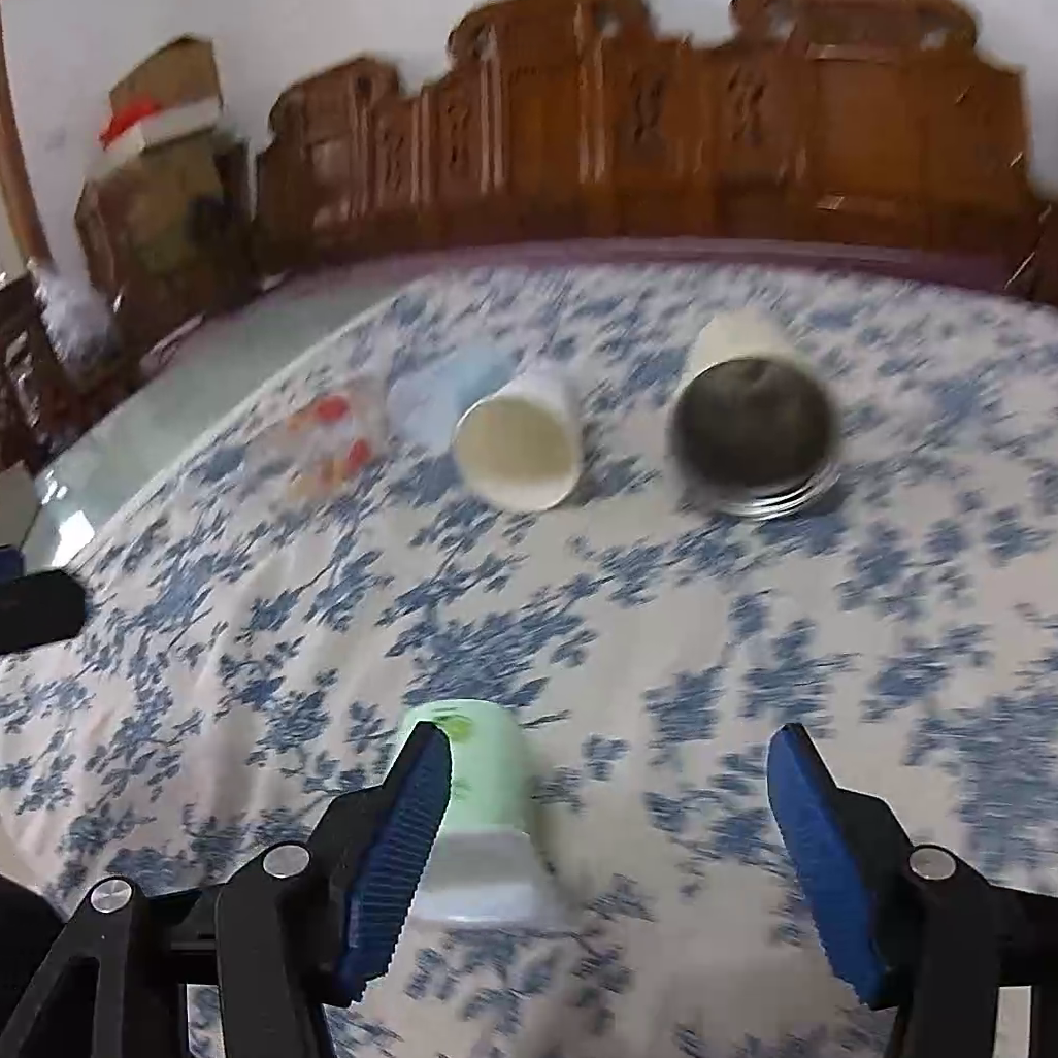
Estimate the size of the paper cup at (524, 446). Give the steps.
True size ~ 7.0 cm
Edge pixels: (492, 395), (560, 501)
Size in the image = sqrt((560 - 492)**2 + (501 - 395)**2) = 126 px
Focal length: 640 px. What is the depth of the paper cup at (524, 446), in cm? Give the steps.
Depth = focal length * true size / size in the image = 640 * 7.0 / 126 = 35.6 cm
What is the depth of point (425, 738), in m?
0.108
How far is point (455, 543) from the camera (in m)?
0.345
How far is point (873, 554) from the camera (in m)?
0.299
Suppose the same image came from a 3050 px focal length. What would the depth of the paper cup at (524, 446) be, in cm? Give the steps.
Depth = focal length * true size / size in the image = 3050 * 7.0 / 126 = 169.4 cm
